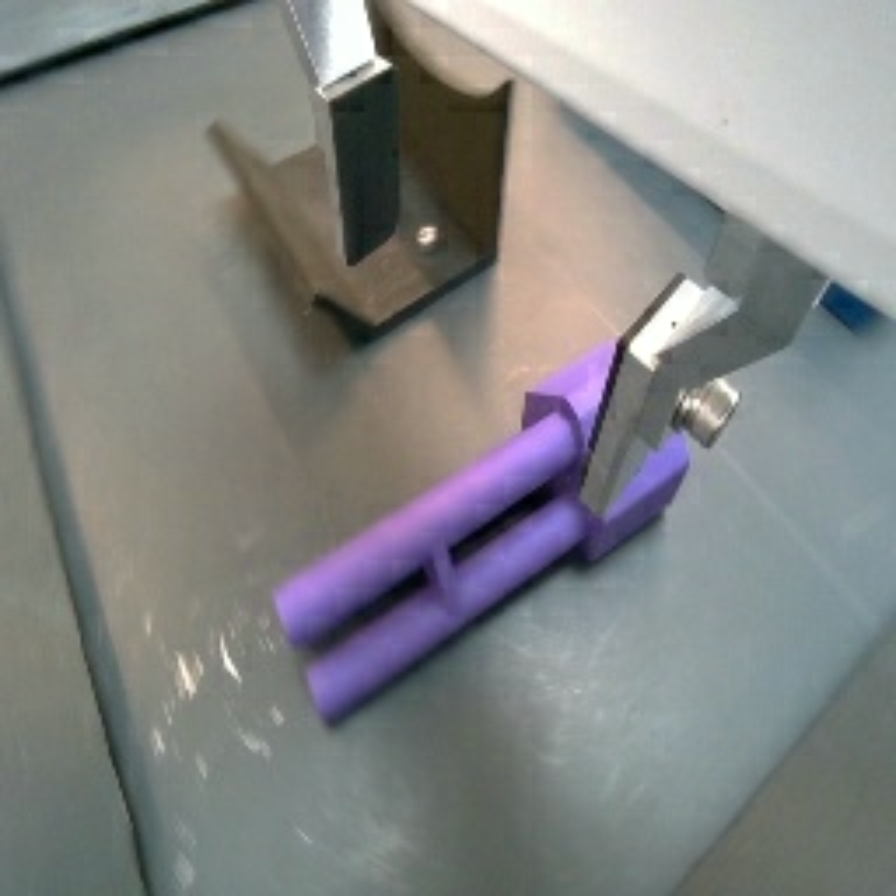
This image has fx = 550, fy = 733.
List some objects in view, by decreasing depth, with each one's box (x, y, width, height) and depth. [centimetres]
- dark metal bracket: [210, 14, 301, 318]; 27.9 cm
- blue object: [822, 284, 60, 48]; 27.4 cm
- purple plastic part: [276, 346, 414, 375]; 19.5 cm

